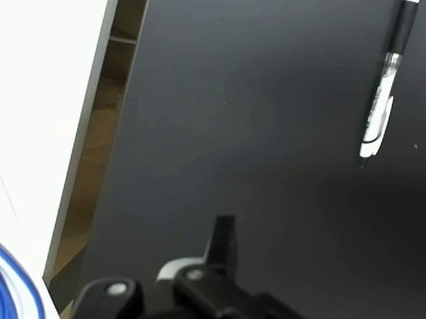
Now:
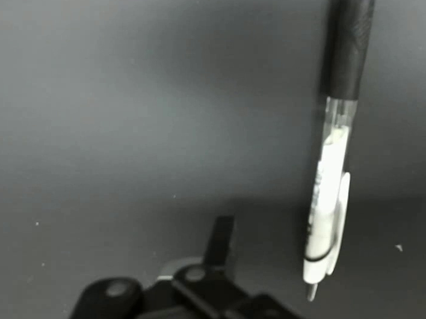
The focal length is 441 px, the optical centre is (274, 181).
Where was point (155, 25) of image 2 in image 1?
[306, 6]
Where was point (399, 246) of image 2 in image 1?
[415, 146]
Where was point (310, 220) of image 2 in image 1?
[368, 119]
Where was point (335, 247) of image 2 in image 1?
[380, 139]
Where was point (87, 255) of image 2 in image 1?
[245, 125]
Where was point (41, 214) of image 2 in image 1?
[227, 98]
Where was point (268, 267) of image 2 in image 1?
[340, 147]
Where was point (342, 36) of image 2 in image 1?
[399, 20]
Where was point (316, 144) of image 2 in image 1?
[378, 78]
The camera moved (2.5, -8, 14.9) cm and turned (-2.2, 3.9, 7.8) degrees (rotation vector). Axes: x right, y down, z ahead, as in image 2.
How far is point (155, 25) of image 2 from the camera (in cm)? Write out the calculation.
In image 1: (306, 6)
Lens distortion: small
Corrected for the turn = (306, 6) rotated by (2.2, -3.9, -7.8) degrees = (251, -14)
Parallax in x = 251 - 155 = 96 px
Pixels from centre = 251 - 274 = -23 px
Depth = (focal length * move right - pixels from centre * move ahead) / parallax = (441 * 2.5 - (-23) * 14.9) / 96 = (1102.5 - (-342.7)) / 96 = 1445.2 / 96 = 15.1 cm
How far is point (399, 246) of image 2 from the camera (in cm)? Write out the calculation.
In image 1: (415, 146)
Lens distortion: small
Corrected for the turn = (415, 146) rotated by (2.2, -3.9, -7.8) degrees = (376, 113)
Parallax in y = 113 - 246 = -133 px
Pixels from centre = 113 - 181 = -68 px
Depth = (focal length * move down - pixels from centre * move ahead) / parallax = (441 * (-8) - (-68) * 14.9) / (-133) = (-3528 - (-1013.2)) / (-133) = -2514.8 / (-133) = 18.9 cm
